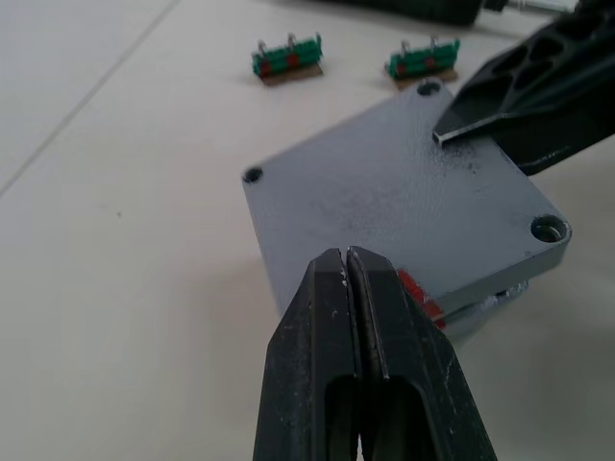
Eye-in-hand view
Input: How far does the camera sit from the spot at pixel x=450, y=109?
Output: 12.2 cm
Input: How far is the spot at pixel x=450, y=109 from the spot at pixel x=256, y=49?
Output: 21.6 cm
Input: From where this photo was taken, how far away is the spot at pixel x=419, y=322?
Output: 6.7 cm
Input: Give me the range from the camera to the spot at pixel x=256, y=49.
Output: 29.2 cm
